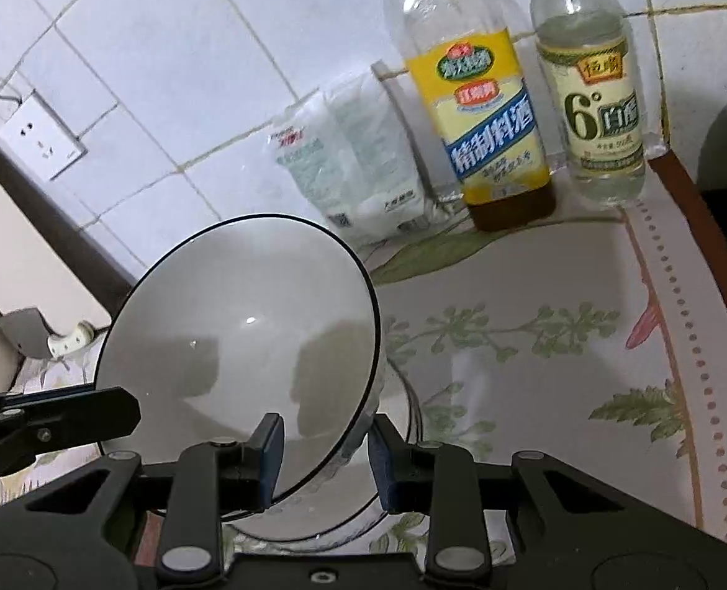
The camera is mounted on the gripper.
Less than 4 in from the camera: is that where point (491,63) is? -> Nope.
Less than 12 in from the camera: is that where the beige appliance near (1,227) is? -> Nope.
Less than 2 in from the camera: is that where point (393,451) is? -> Nope.
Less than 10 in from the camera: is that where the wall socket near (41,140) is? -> Nope.
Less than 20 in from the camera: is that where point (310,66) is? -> Yep.
